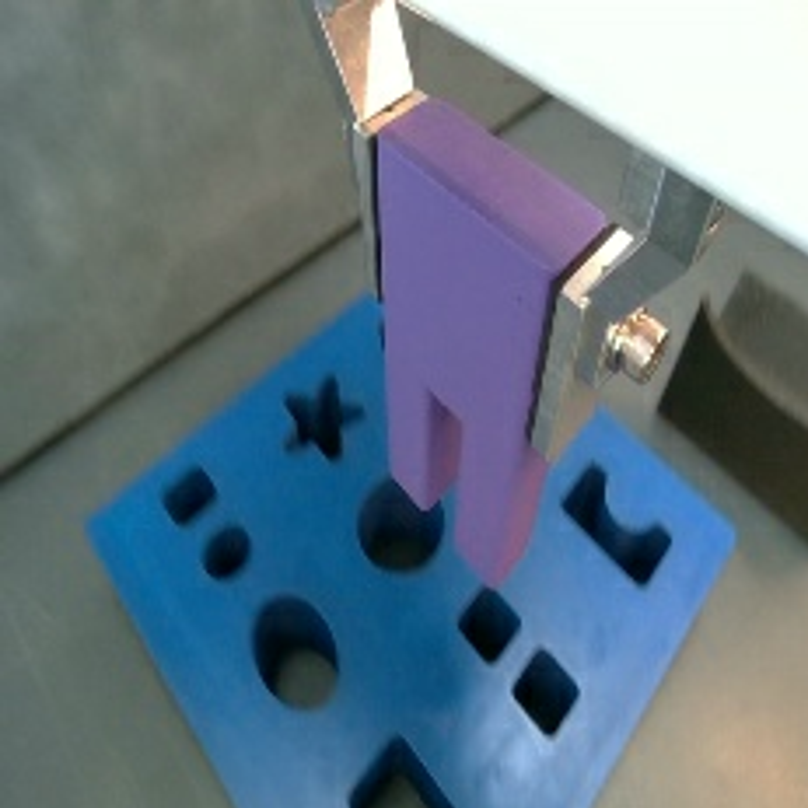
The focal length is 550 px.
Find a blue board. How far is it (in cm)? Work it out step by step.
Position in the image: (278, 536)
Endpoints: (138, 483), (619, 747)
Apparent span = √((619 − 138)² + (747 − 483)²) = 549 px
Real span ≈ 24.3 cm
Distance from the camera = focal length × real span ÷ apparent span = 550 × 24.3 ÷ 549 = 24.3 cm
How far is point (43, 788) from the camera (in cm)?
25.4
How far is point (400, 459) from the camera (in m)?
0.20
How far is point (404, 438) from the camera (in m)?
0.19
